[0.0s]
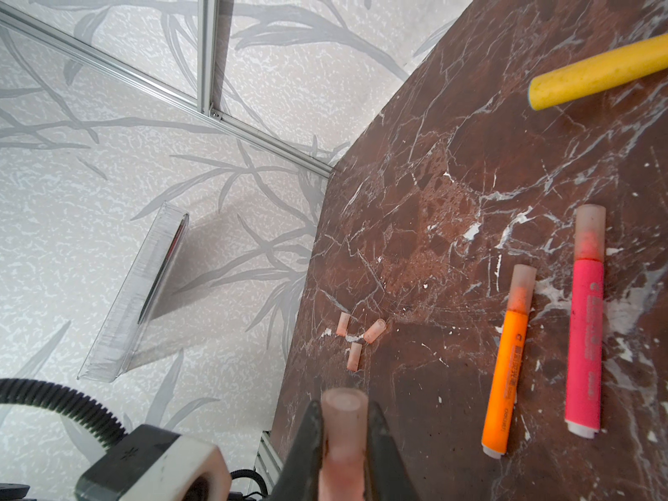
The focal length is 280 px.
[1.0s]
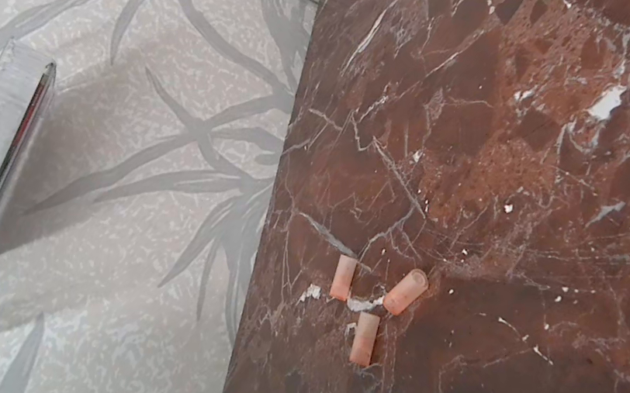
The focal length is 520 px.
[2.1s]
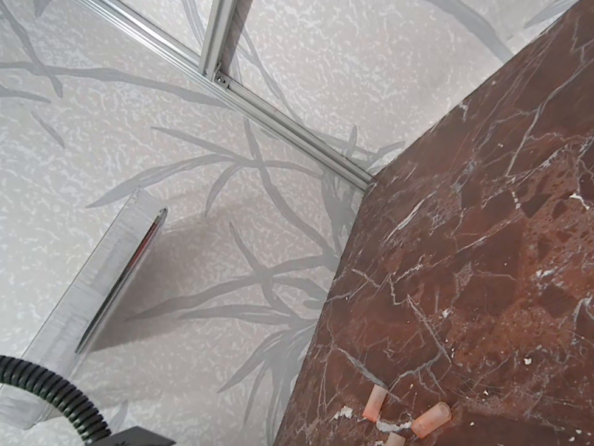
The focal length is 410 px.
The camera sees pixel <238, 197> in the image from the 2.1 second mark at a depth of 85 centimeters.
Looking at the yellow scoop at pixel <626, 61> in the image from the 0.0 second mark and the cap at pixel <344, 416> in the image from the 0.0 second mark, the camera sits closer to the cap.
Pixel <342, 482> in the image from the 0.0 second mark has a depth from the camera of 9 centimeters.
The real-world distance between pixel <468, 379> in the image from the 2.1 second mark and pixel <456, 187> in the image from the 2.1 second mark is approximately 26 centimeters.
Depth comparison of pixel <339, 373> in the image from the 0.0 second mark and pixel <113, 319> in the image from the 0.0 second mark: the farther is pixel <113, 319> in the image from the 0.0 second mark.
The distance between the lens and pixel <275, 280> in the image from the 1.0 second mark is 65 centimeters.
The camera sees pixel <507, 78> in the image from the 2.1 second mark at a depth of 55 centimeters.
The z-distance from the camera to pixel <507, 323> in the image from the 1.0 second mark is 30 centimeters.
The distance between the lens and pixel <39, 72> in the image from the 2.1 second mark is 79 centimeters.
